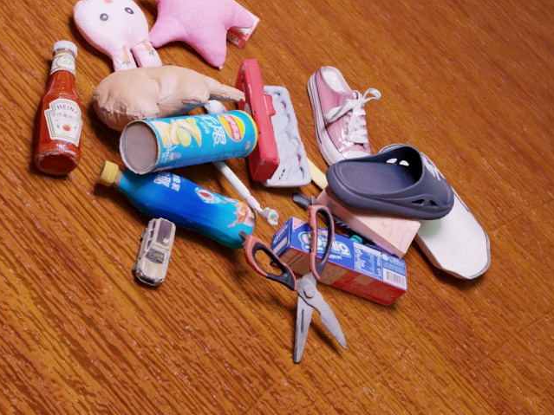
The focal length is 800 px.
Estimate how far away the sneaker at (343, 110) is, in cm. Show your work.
Edges: (330, 66), (330, 166)
Real size across the line of sight ≈ 17.0 cm
Size in the image = 166 - 66 = 100 px
Depth = focal length · real size / size in the image = 800 · 17.0 / 100 = 136.0 cm
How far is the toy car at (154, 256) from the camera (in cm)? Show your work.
Edges: (164, 218), (145, 284)
Real size across the line of sight ≈ 8.8 cm
Size in the image = √((164 - 145)² + (284 - 218)²) = 69 px
Depth = focal length · real size / size in the image = 800 · 8.8 / 69 = 102.0 cm
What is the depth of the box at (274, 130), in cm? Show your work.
Edges: (256, 59), (278, 187)
Real size across the line of sight ≈ 20.3 cm
Size in the image = √((278 - 256)² + (187 - 59)²) = 130 px
Depth = focal length · real size / size in the image = 800 · 20.3 / 130 = 124.9 cm
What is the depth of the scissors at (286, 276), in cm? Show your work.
Edges: (241, 233), (300, 361)
Real size across the line of sight ≈ 19.2 cm
Size in the image = √((300 - 241)² + (361 - 233)²) = 141 px
Depth = focal length · real size / size in the image = 800 · 19.2 / 141 = 108.9 cm
